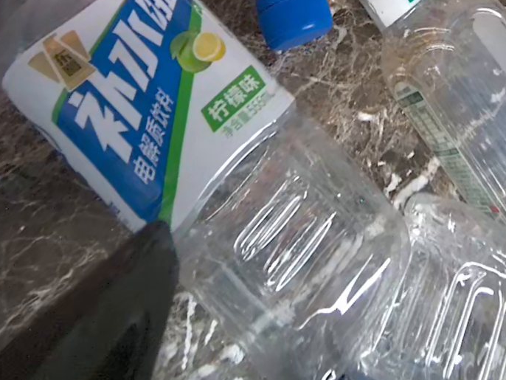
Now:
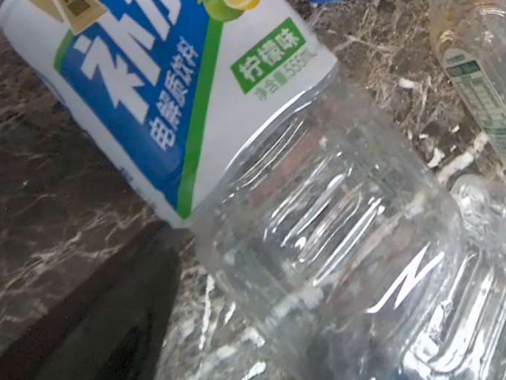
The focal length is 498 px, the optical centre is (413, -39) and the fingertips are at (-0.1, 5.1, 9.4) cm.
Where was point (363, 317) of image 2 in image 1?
[317, 317]
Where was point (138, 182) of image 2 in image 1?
[125, 214]
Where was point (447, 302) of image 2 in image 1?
[397, 304]
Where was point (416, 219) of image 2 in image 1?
[377, 238]
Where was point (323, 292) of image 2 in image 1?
[295, 310]
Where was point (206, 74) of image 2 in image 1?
[180, 118]
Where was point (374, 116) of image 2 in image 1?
[332, 147]
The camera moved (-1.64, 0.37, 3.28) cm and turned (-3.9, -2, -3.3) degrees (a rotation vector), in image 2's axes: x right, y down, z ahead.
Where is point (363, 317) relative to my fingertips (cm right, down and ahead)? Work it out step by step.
Same point in image 1: (317, 317)
Lens distortion: small
With the camera's turn undone = (317, 317) rotated by (3.9, 2, 3.3) degrees = (320, 261)
Shift in y = 261 − 317 = -56 px
Pixels from centre = 261 − (-39) = 300 px
Depth = (focal length × move down − pixels from centre × move ahead) / shift = (498 × 0.37 − 300 × 3.28) / (-56) = (184.26 − 984) / (-56) = -799.74 / (-56) = 14.3 cm
Right of the camera ≈ -1.4 cm
Down from the camera ≈ 9.6 cm
From the fingertips = (right, down, depth) − fingertips = (-1.4, 9.6, 14.3) − (-0.1, 5.1, 9.4) = (-1.3, 4.5, 4.9) cm
If I closed now, would that point be between the fingertips? no
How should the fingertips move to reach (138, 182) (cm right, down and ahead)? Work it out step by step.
Same point in image 1: (125, 214)
Lens distortion: small, but non-square pixels can throw off triangulation
Depth by eye ≈ 13.2 cm
Right of the camera ≈ -7.3 cm
Down from the camera ≈ 5.5 cm
From the fingertips = (right, down, depth) − fingertips = (-7.3, 5.5, 13.2) − (-0.1, 5.1, 9.4) = (-7.2, 0.4, 3.8) cm
If I closed now, would that point be between the fingertips? no
